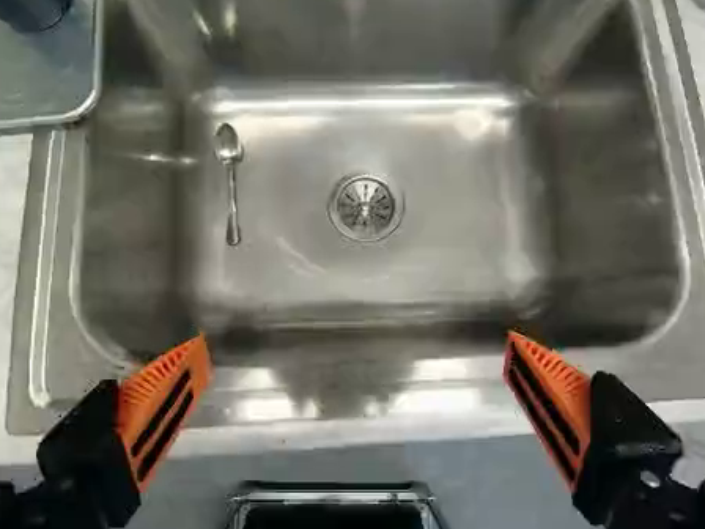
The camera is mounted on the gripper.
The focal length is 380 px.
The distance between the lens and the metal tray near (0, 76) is 33.6 cm.
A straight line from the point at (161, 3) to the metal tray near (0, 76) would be 17.1 cm long.
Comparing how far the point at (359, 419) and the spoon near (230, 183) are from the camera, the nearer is the point at (359, 419).
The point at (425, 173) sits 57.0 cm from the camera.
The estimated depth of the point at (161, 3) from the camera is 39.6 cm.
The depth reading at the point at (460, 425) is 31.7 cm.
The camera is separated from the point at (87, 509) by 9.9 cm.
